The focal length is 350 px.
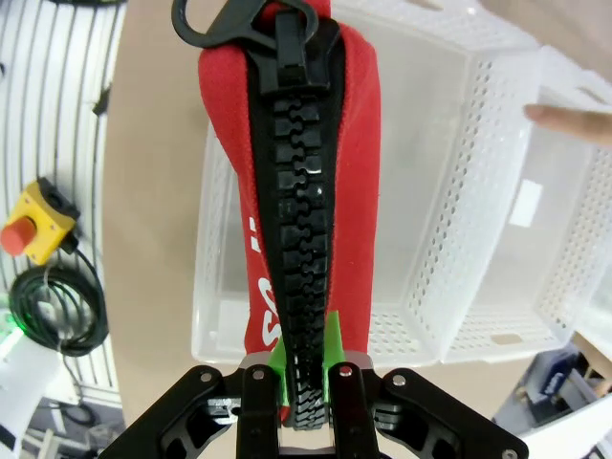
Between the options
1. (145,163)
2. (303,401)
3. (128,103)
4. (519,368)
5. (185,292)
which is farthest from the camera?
(519,368)

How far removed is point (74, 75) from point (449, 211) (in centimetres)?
43.3

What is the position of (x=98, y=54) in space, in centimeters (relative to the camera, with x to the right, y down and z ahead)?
(-23.8, -20.6, 30.7)

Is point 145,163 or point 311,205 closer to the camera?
point 311,205

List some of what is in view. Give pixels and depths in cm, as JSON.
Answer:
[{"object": "pouch", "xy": [310, 183], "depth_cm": 9.1}]

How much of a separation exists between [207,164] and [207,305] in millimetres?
111

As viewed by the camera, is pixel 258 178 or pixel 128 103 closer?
pixel 258 178

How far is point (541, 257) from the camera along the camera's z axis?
14.11 inches

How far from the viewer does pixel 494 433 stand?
7.4 centimetres

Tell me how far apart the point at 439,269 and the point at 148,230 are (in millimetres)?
257

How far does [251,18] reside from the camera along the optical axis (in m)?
0.089

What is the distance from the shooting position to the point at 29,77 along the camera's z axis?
0.296m

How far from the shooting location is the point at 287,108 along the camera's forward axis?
3.39 inches

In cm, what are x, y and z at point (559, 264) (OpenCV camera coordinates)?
(32.2, 3.6, 35.7)

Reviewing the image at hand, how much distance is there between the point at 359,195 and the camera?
13.8 centimetres

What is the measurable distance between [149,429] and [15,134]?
0.450m

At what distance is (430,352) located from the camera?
0.953 feet

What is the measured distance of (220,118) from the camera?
0.315 feet
